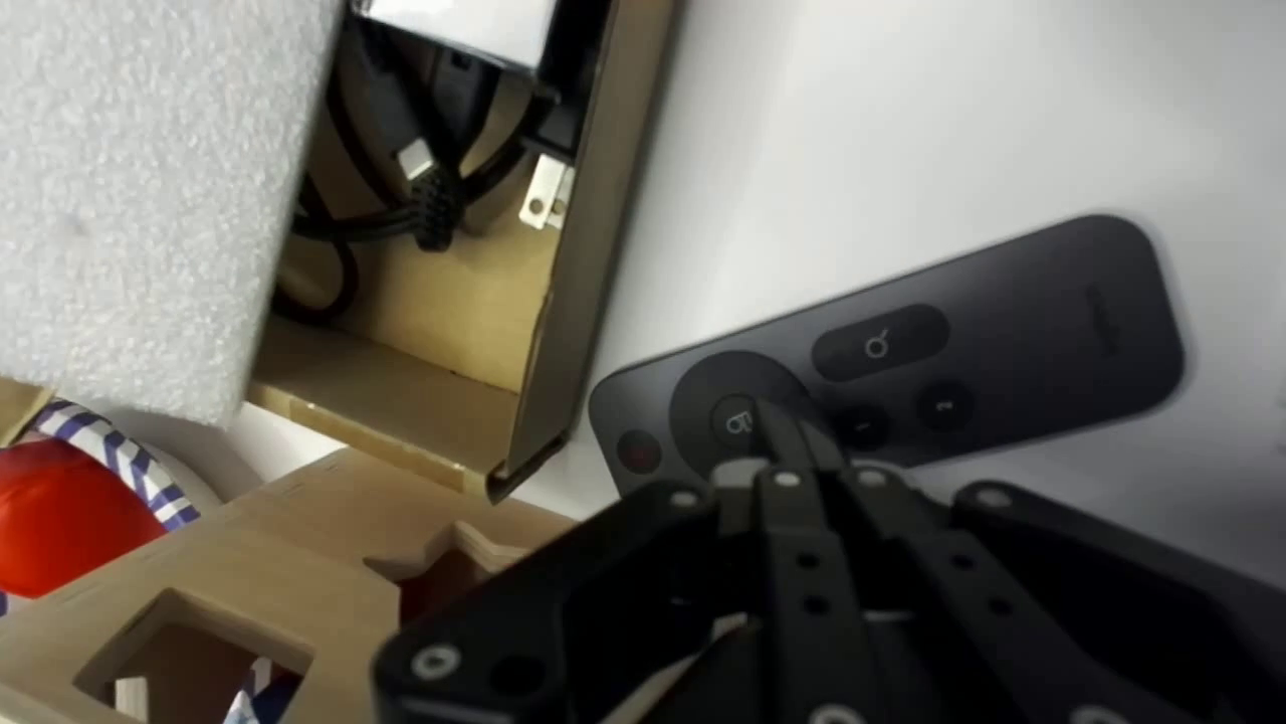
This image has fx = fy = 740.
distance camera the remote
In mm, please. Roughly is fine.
172 mm
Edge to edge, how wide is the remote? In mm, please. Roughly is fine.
47 mm
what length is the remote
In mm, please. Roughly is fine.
144 mm
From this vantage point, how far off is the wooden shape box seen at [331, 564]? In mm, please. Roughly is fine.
182 mm
